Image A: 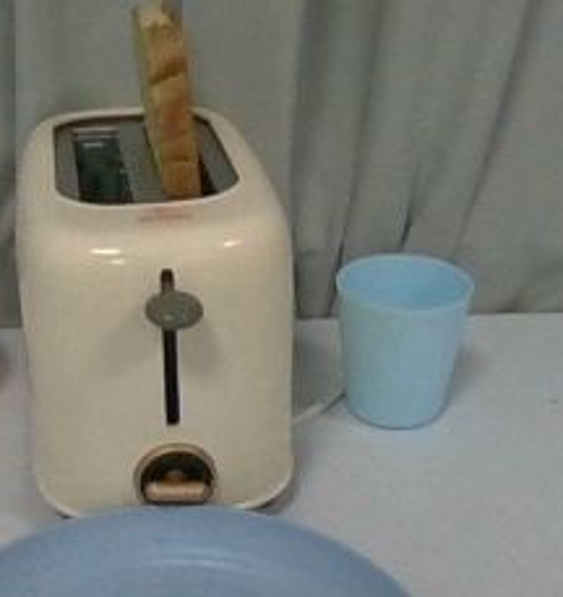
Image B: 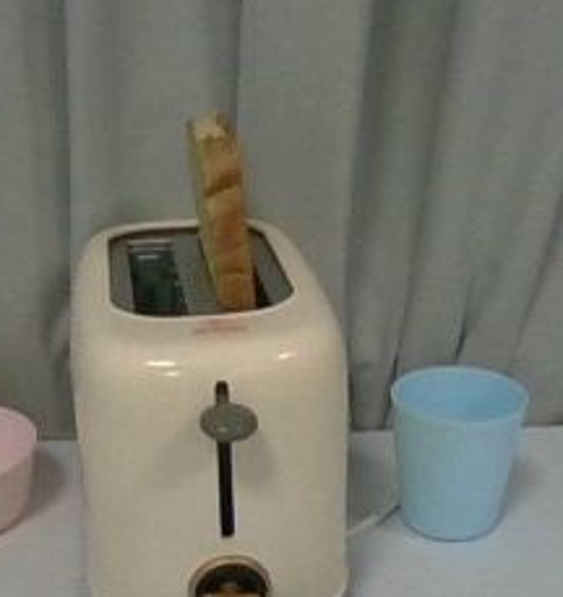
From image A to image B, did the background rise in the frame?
no

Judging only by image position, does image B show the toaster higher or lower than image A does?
lower

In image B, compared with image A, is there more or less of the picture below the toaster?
less

